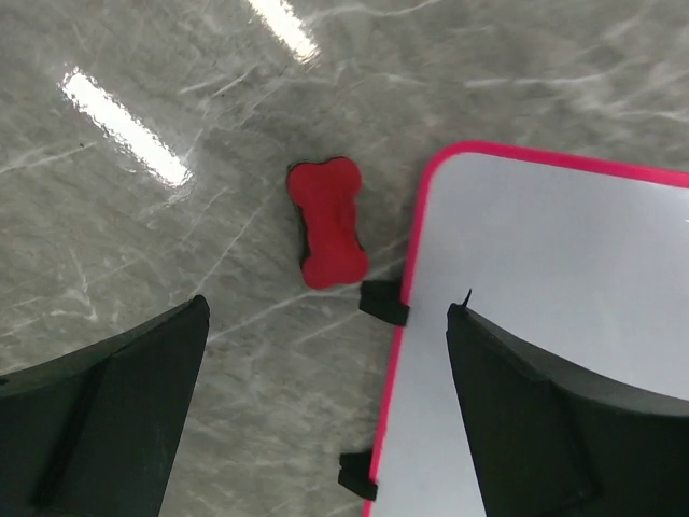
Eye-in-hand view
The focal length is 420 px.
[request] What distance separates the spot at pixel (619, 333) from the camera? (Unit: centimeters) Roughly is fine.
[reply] 19
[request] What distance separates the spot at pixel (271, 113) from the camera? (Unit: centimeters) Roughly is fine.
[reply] 22
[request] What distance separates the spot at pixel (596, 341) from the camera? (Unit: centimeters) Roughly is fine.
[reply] 20
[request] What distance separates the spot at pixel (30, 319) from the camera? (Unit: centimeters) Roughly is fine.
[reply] 24
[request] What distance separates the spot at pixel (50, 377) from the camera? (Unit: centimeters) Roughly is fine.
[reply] 8
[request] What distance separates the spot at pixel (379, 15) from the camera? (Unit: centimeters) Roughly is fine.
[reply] 21
